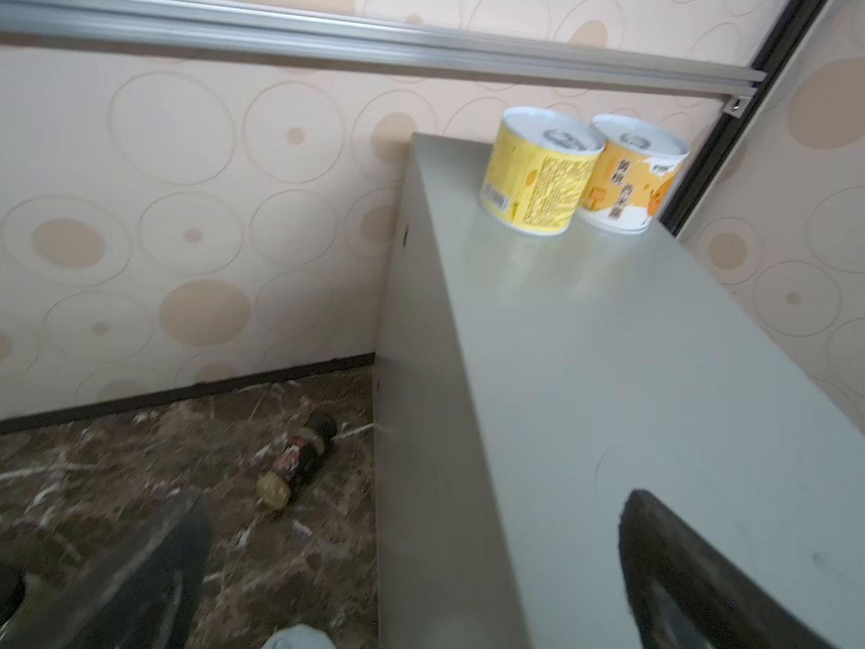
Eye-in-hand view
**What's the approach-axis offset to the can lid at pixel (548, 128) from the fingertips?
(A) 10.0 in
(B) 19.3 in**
A

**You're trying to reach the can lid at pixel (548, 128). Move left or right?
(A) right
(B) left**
A

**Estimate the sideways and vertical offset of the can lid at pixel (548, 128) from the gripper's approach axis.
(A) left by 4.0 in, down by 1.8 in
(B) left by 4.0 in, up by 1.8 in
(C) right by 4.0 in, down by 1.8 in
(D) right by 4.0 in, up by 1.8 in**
D

